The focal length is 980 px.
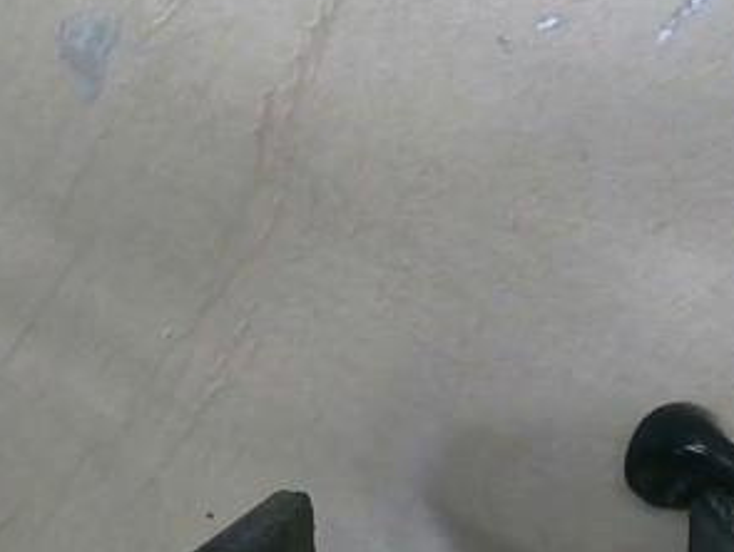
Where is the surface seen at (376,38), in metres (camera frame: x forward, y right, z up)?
(0.180, 0.002, 0.041)

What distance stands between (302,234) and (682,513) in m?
0.084

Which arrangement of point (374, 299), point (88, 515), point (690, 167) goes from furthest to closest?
point (88, 515) → point (374, 299) → point (690, 167)

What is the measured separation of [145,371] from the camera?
20.0 cm

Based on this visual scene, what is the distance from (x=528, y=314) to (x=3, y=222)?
120 millimetres

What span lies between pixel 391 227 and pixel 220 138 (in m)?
0.041

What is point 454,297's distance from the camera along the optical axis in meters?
0.168

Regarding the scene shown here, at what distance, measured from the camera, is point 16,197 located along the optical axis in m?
0.220

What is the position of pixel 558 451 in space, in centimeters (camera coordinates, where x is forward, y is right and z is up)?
(15.6, 3.1, -2.9)

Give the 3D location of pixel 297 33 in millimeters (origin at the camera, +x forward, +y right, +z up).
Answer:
(188, -12, 43)

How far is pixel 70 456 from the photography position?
0.682 ft

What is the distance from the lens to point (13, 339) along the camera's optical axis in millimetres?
218

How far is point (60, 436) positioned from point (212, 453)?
0.127 ft

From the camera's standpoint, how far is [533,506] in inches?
6.20

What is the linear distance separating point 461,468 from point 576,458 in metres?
0.021

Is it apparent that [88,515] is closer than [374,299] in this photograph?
No

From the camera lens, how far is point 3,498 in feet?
0.711

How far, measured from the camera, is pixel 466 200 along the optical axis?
0.169 meters

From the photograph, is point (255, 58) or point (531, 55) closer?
point (531, 55)

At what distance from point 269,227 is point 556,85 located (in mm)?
59

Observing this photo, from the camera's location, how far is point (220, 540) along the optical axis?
0.122 metres

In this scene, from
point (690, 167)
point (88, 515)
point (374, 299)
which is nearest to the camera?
point (690, 167)

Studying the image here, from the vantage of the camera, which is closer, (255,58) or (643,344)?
(643,344)
